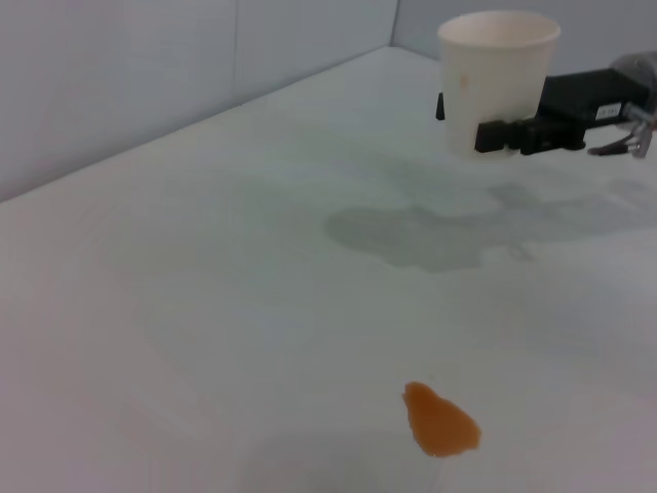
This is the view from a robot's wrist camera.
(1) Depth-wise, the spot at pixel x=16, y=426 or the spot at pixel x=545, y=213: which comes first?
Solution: the spot at pixel x=16, y=426
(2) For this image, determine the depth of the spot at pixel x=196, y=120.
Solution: 66.0 cm
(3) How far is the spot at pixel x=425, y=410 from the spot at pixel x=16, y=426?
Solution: 22.6 cm
